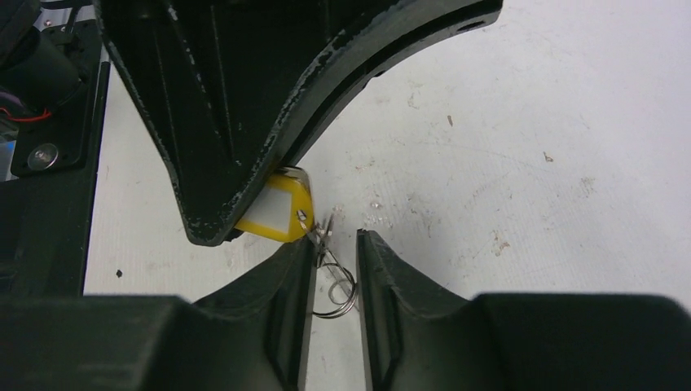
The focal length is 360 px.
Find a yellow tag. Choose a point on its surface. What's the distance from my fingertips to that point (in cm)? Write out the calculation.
Where the fingertips would meet: pixel (335, 238), depth ≈ 14.9 cm
Yellow tag: pixel (270, 220), depth ≈ 11.7 cm
Forward = object depth - fingertip depth = 11.7 - 14.9 = -3.2 cm
Right of the fingertips ≈ -2.1 cm
Down from the fingertips ≈ -1.0 cm
Total distance = sqrt(forward^2 + right^2 + down^2) = sqrt((-3.2)^2 + (-2.1)^2 + (-1.0)^2) = 4.0 cm
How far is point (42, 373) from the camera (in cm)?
2.9
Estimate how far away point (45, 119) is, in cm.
36.4
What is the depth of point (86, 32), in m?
0.413
